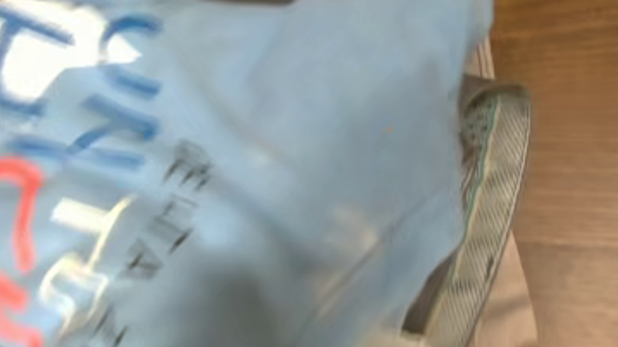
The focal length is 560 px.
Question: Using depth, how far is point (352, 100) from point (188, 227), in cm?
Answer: About 7.5 centimeters apart.

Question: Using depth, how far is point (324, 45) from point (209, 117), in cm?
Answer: About 5.1 centimeters apart.

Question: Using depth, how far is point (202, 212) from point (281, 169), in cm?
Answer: About 3.4 centimeters apart.

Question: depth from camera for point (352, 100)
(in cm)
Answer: About 19.9 centimeters.

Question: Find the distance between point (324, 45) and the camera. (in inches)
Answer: 7.9 inches or so.

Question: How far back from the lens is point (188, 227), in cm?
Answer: Approximately 21.0 centimeters.

